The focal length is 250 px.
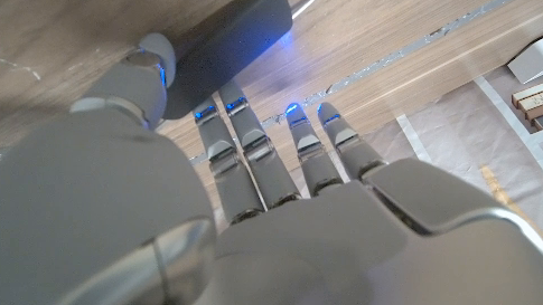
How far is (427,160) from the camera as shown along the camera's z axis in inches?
17.54

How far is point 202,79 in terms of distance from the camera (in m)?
0.14

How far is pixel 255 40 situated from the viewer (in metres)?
0.13

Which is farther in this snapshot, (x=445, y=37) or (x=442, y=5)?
(x=445, y=37)

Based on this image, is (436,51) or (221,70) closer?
(221,70)

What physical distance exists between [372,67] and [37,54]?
243mm

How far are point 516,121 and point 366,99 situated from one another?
0.32 m

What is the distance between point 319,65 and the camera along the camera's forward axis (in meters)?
0.20

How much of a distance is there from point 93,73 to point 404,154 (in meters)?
0.48

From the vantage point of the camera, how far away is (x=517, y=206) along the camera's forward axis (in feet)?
1.27

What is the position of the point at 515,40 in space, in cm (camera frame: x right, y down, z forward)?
(36.1, -15.2, 34.8)

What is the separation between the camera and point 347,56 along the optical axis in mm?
207

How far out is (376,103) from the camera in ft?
1.15

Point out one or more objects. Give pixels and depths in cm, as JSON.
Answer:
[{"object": "worktop", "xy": [30, 25], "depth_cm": 9.9}]

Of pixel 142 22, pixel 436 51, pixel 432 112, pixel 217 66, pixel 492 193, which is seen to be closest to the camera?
pixel 142 22

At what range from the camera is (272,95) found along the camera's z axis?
0.22 meters

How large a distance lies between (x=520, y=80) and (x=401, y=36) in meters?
0.41

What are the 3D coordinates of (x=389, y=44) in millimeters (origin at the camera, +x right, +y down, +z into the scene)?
(105, -89, 215)
